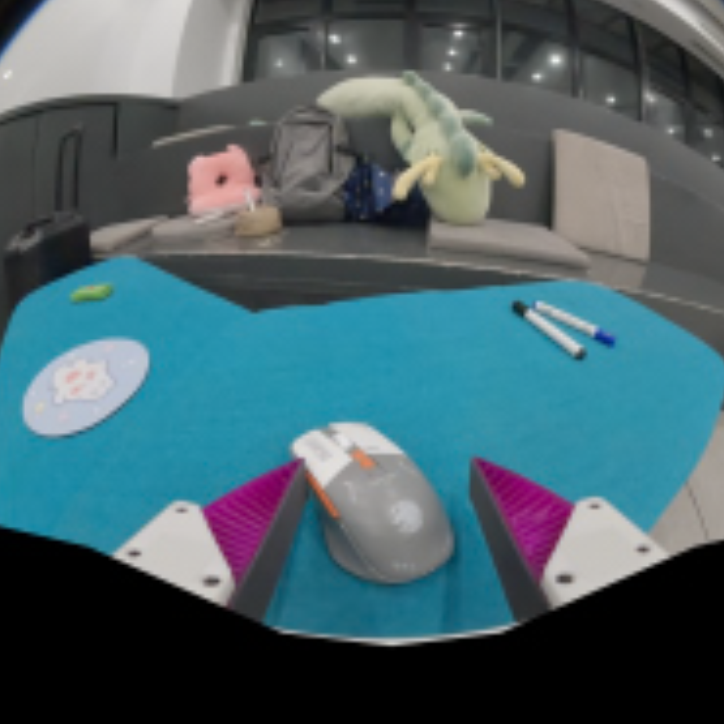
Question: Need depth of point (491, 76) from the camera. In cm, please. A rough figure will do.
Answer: 186 cm.

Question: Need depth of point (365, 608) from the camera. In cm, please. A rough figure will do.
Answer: 15 cm.

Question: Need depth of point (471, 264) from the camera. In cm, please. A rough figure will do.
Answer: 72 cm.

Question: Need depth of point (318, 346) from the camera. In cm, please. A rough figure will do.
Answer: 38 cm.

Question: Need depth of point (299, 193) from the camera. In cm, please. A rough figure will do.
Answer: 102 cm.

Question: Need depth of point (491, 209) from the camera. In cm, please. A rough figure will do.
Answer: 115 cm.

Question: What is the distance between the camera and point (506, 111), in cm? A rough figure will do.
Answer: 134 cm.

